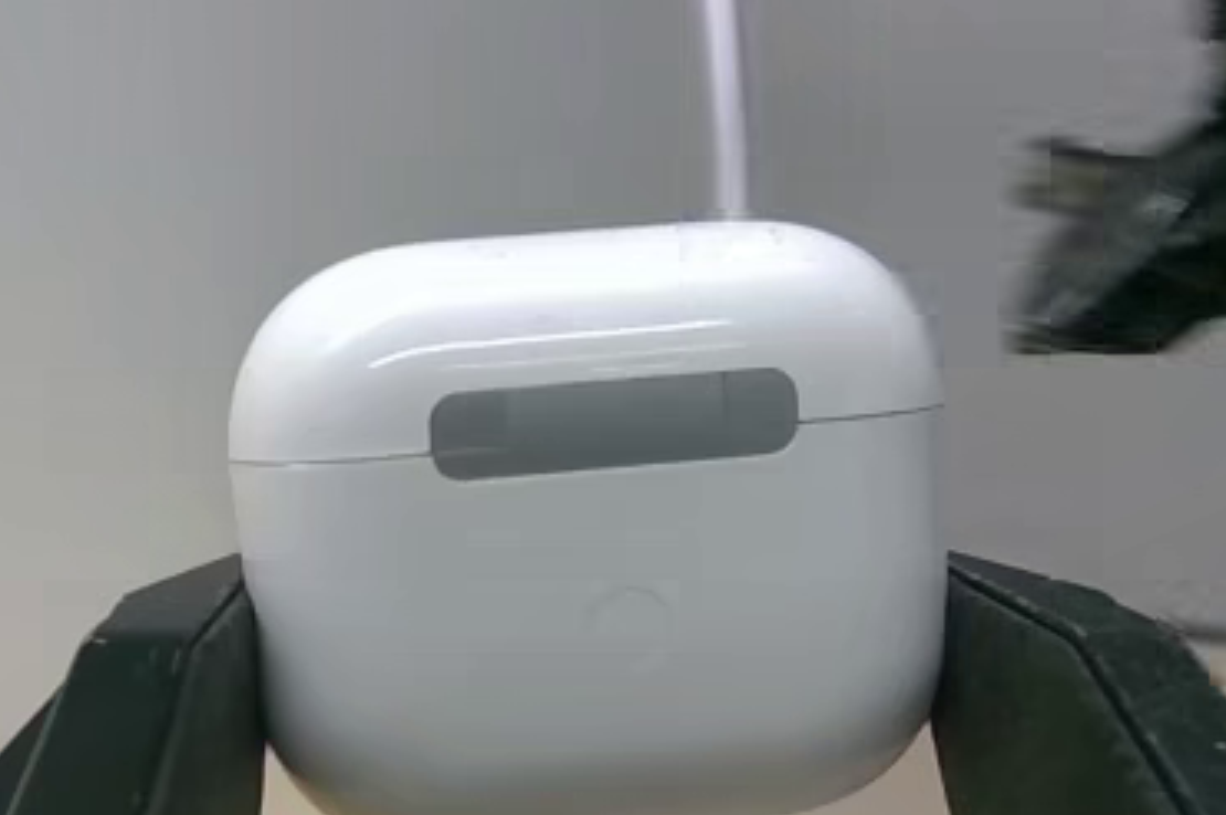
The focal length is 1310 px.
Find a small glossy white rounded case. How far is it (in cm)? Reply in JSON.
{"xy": [591, 521], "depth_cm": 8.8}
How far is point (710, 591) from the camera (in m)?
0.088
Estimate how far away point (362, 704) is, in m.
0.089
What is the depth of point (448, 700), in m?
0.089
